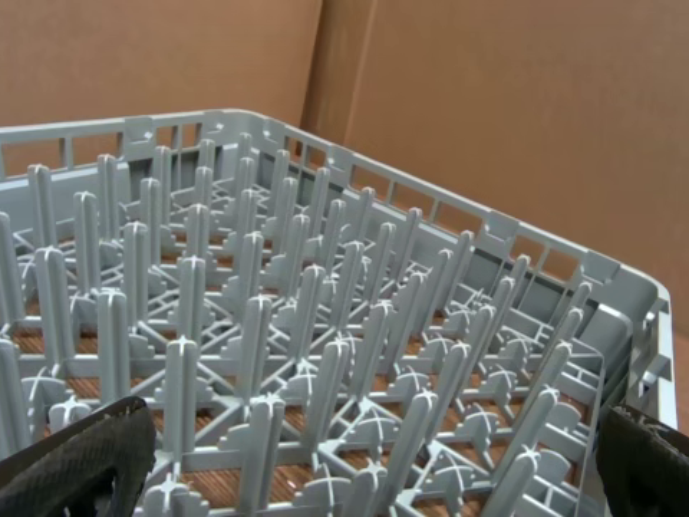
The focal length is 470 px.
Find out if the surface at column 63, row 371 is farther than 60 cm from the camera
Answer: No.
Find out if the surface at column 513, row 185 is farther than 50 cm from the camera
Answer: Yes.
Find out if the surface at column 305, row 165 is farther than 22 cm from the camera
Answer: Yes.
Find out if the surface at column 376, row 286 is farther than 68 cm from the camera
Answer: No.
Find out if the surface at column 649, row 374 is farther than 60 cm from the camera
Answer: No.
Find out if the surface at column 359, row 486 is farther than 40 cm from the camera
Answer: No.
